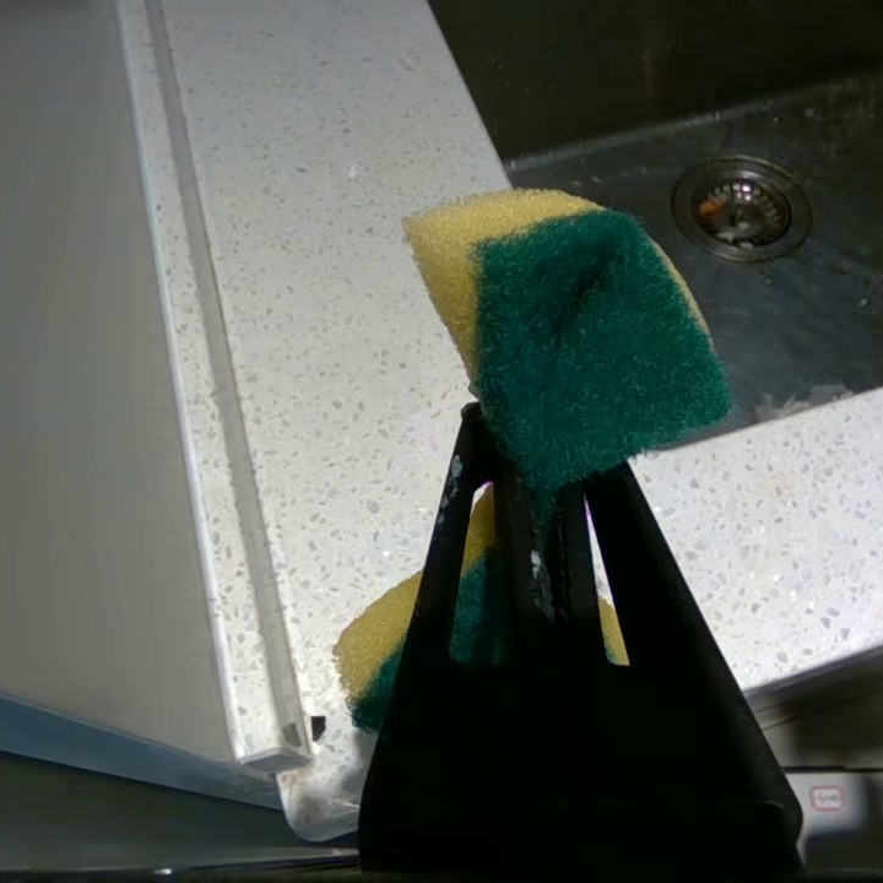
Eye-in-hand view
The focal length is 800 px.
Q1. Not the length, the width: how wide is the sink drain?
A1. 0.119 m

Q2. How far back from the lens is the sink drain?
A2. 0.696 m

